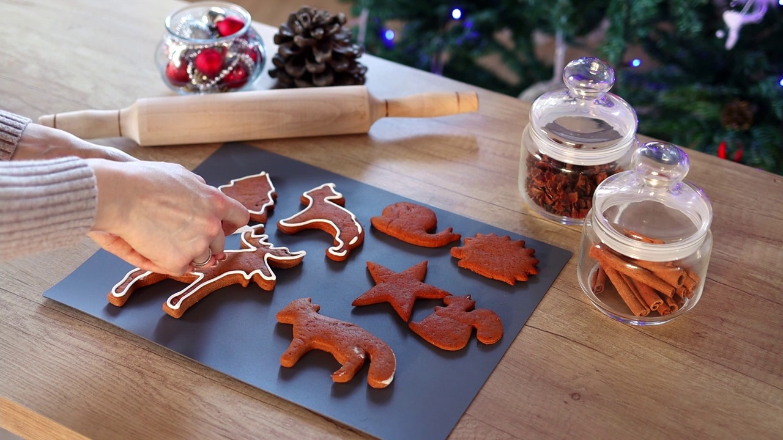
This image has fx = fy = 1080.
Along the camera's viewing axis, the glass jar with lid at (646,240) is 82.6cm out.
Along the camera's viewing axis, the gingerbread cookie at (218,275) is 88.4cm out.
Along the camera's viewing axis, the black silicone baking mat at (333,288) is 89.0cm out.
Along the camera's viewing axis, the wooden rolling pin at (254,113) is 104.6cm out.
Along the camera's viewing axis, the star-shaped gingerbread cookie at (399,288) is 87.8cm out.
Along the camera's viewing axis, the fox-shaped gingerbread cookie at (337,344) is 83.1cm out.
